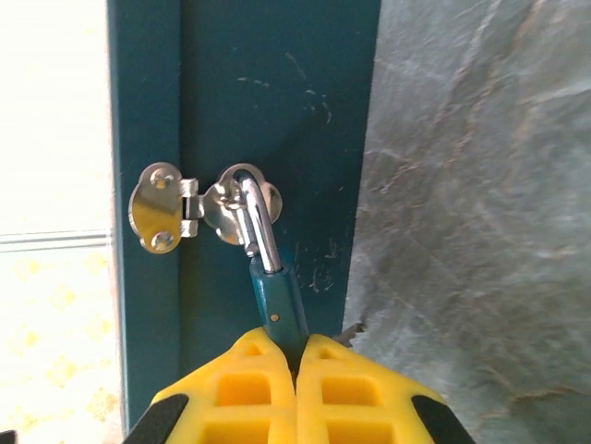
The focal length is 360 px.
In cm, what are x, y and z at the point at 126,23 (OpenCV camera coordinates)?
(-3.4, -3.8, 7.0)

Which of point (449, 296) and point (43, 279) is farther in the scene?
point (43, 279)

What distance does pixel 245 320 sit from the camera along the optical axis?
10.5cm

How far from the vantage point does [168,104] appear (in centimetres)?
7.7

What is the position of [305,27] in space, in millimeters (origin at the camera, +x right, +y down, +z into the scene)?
(1, -48, 89)

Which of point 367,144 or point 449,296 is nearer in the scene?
point 449,296

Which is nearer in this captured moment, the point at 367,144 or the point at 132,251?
the point at 132,251

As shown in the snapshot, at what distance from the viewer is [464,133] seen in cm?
8.7

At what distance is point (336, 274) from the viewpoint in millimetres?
125

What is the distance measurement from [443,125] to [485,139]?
0.01 meters

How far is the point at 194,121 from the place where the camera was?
0.08 metres

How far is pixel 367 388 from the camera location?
7.1cm

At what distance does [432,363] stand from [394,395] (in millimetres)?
41

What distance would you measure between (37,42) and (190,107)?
0.46 m

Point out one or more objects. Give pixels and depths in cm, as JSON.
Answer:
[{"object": "metal hasp", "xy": [162, 208], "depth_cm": 8.1}, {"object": "small teal-blue padlock", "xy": [277, 301], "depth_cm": 7.9}, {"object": "key", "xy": [352, 329], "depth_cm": 12.7}]

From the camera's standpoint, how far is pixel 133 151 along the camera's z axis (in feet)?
0.25

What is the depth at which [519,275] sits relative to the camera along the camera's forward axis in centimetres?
7.7

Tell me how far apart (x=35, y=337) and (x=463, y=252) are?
819mm
